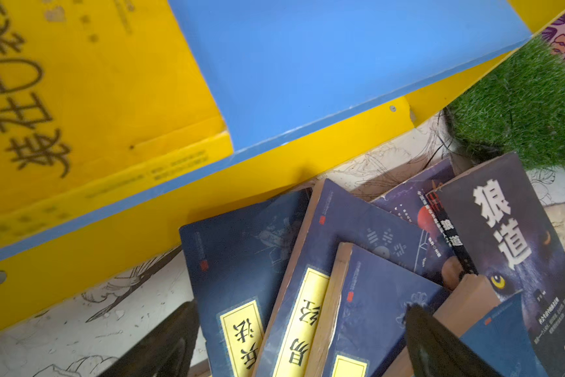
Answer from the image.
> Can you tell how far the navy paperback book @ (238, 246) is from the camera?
7.8 in
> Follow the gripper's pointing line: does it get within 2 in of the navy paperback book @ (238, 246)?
no
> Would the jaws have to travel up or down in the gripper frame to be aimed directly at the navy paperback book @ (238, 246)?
down
